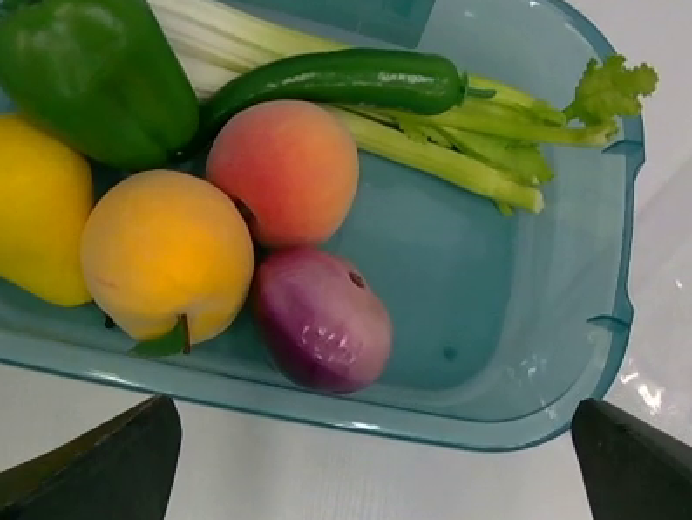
Panning which way, left or right, would be sensible if you want the yellow pear centred in the shot?
Answer:
left
If you crop this photo from the top edge downward, is the yellow pear the last of the two to be cut away, compared with the green pepper at (91, 63)?
Answer:
yes
To slide the orange fruit at (166, 255) away from the centre of the photo, which side of it should you push on, left or right?
Answer:
right
If the orange fruit at (166, 255) stays put and the yellow pear is nudged sideways toward it, is the yellow pear nudged left or right?
Answer:
right
If this photo were rotated 90 degrees clockwise, would the green pepper at (91, 63) be below or above the dark green chilli?
Answer:
above
Rotating the picture 90 degrees counterclockwise, which would sit farther right, the orange fruit at (166, 255) or the dark green chilli?
Answer:
the orange fruit
